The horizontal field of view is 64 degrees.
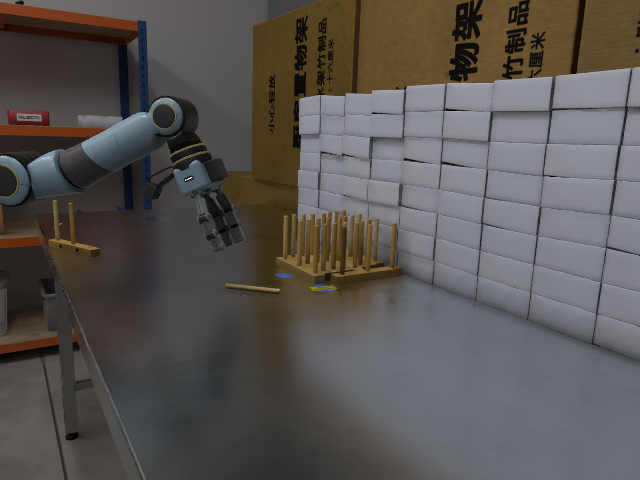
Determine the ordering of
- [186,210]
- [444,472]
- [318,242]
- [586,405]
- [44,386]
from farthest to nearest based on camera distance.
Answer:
[44,386]
[186,210]
[318,242]
[586,405]
[444,472]

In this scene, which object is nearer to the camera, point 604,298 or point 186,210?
point 604,298

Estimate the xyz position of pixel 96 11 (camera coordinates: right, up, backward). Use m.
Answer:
(-1.122, 1.147, -2.564)

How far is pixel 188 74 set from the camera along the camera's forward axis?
2.858m

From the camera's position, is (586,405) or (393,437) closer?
(393,437)

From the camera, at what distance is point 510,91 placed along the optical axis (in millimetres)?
784

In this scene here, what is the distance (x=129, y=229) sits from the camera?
140.3 centimetres

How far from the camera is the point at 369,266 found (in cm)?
98.9

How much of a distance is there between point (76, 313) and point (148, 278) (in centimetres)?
19.9

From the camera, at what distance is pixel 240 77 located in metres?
3.019

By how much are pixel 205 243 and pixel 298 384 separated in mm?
758

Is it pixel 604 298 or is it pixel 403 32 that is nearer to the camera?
pixel 604 298

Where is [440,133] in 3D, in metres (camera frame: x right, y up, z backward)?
(0.217, 0.192, -0.919)

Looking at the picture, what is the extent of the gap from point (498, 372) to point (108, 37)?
2642 millimetres

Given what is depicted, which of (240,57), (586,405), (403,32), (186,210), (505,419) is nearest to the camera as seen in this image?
(505,419)

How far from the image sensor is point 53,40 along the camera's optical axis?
249.1 cm

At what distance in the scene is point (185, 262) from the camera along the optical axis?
1.072m

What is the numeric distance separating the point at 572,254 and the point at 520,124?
21.2cm

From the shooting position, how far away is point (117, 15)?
8.586 feet

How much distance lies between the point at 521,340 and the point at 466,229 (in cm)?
23.7

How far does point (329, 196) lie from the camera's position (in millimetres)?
1256

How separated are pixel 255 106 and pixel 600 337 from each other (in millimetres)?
1639

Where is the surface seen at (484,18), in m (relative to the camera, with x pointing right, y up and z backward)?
(0.351, 0.473, -1.091)
